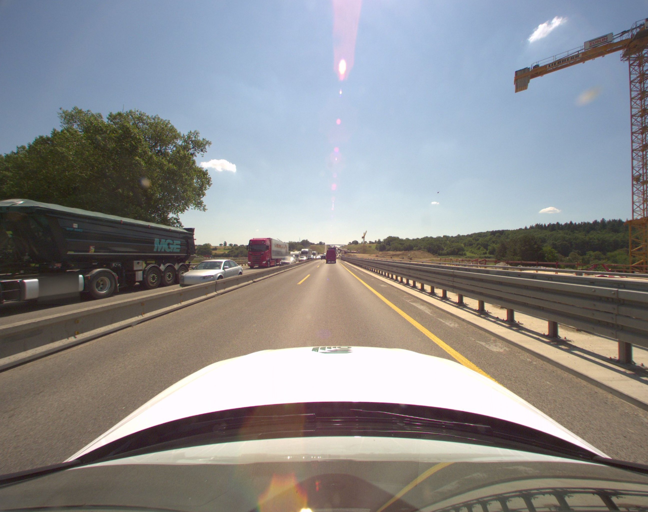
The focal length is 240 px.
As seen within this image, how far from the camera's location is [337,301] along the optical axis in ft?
27.2

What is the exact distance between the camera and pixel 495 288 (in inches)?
206

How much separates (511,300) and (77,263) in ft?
43.8

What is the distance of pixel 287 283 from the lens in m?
14.0

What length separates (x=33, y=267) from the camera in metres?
7.94

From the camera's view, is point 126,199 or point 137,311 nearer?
point 137,311

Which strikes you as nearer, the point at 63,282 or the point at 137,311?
the point at 137,311

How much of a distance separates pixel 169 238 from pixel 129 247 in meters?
2.73

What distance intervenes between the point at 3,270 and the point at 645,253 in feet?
200

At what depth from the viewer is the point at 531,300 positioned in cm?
433

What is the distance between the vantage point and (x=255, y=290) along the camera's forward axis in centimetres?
1108

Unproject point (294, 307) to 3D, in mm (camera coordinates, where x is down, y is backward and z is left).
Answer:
(1561, -7181, 995)

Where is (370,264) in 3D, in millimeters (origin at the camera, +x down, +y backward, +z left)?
(920, -21715, -3759)

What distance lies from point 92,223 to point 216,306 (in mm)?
5965

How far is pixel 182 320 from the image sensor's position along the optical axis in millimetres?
5954

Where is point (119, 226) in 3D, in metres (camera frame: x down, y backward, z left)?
(-1.14, -10.04, 8.64)

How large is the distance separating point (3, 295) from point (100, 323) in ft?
14.9

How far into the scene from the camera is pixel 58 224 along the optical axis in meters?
8.04

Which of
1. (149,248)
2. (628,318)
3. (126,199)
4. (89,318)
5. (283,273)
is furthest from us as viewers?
(126,199)

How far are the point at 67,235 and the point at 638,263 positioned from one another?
58.3 metres

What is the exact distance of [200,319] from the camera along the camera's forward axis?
6066 mm

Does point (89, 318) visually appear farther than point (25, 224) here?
No

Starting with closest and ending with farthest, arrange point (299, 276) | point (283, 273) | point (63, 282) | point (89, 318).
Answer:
point (89, 318) → point (63, 282) → point (299, 276) → point (283, 273)
